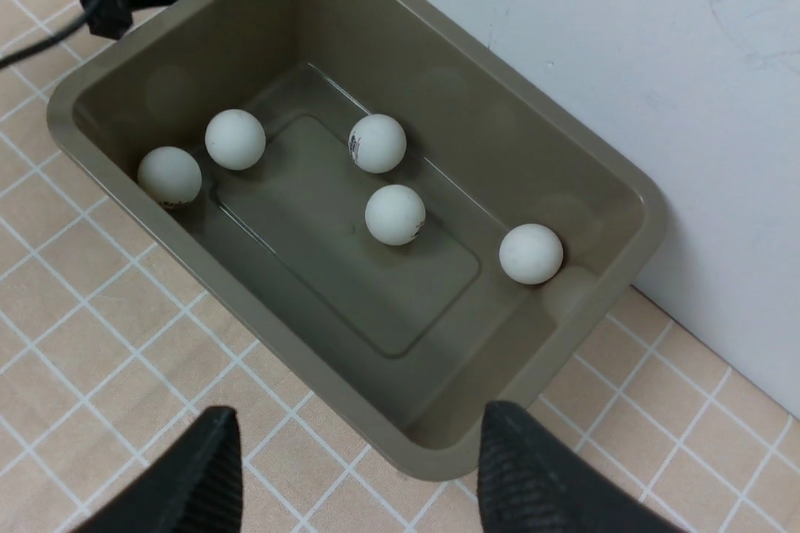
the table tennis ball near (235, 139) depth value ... 44.9 centimetres
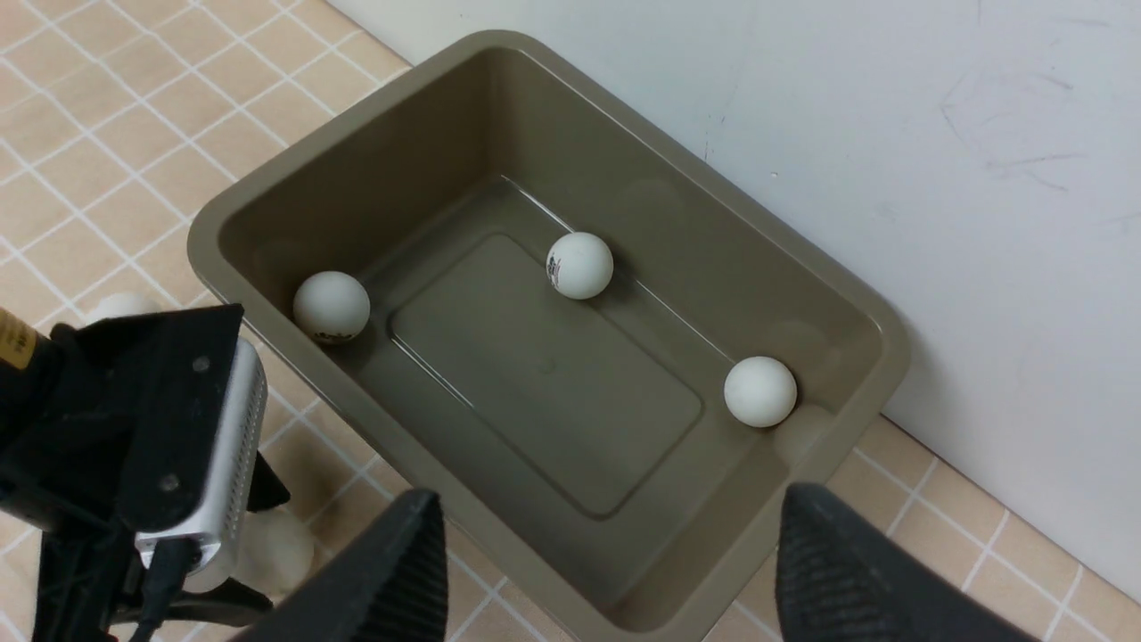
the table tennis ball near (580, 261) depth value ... 46.9 centimetres
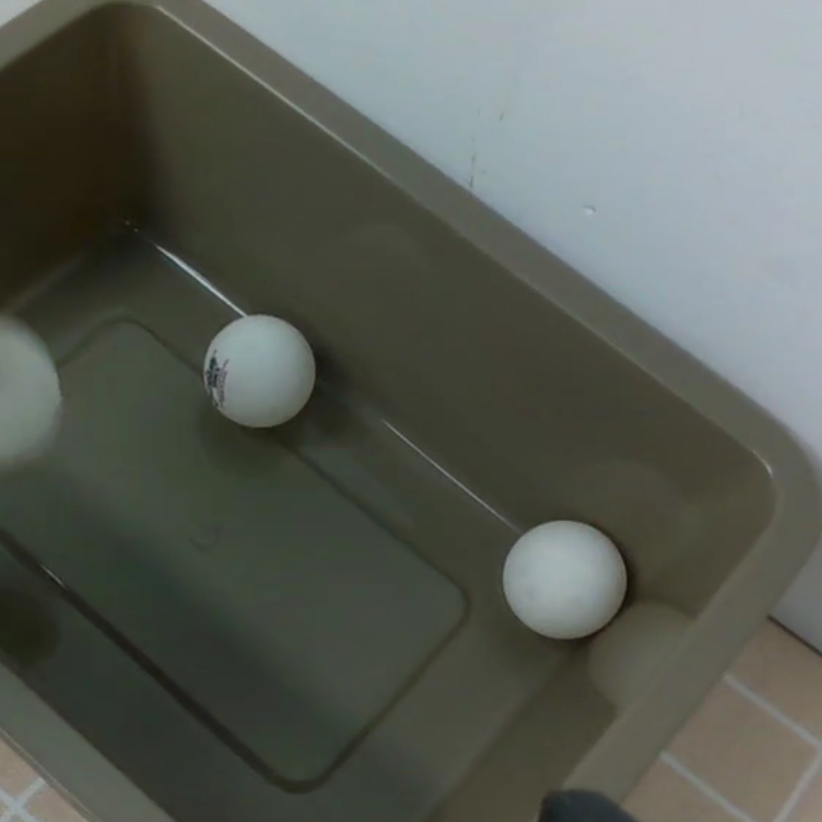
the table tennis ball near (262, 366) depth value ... 46.2 centimetres
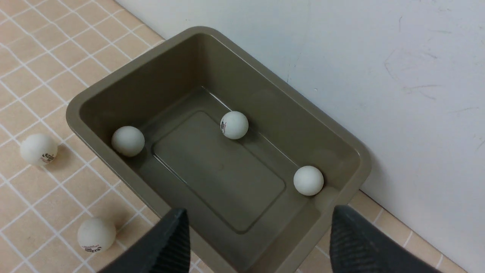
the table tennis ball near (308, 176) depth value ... 45.1 centimetres
